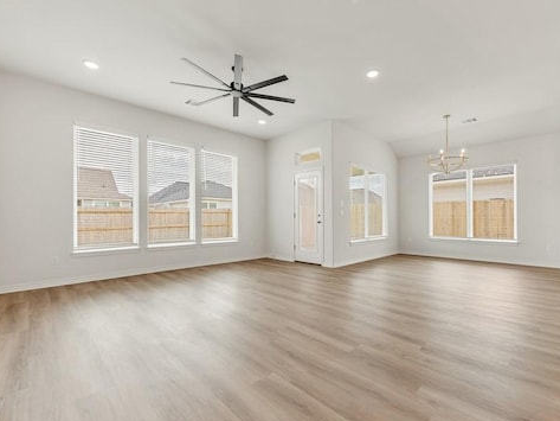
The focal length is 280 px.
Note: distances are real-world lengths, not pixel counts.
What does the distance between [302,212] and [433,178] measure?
12.5 feet

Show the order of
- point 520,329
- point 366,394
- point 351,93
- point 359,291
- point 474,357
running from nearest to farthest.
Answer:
point 366,394 → point 474,357 → point 520,329 → point 359,291 → point 351,93

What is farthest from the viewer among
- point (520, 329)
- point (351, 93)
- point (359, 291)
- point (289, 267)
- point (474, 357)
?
point (289, 267)

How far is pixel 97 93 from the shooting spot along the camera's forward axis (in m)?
5.02

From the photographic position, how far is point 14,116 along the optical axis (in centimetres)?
447

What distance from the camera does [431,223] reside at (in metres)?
7.21

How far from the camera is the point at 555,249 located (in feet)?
17.1

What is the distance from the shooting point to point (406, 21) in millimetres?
2861

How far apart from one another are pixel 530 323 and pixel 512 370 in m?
1.18

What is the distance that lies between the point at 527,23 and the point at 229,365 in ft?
14.3

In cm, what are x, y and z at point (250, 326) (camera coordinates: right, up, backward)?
(-26, -113, -272)

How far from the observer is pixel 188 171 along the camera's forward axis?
20.4 ft

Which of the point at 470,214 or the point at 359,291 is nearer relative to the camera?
the point at 359,291

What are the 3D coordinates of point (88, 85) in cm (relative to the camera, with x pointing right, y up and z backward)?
(-296, 195, -476)

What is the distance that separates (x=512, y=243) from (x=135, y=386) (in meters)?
7.40

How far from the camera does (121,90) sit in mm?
4869

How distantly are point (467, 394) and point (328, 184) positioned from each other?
15.4ft

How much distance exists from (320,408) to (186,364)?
1054 millimetres

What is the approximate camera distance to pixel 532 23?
272 cm

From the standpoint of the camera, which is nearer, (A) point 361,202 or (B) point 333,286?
(B) point 333,286

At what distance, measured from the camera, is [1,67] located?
4289 mm

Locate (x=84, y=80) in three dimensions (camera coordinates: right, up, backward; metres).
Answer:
(-2.88, 1.95, -4.56)

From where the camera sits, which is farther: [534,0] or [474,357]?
[534,0]
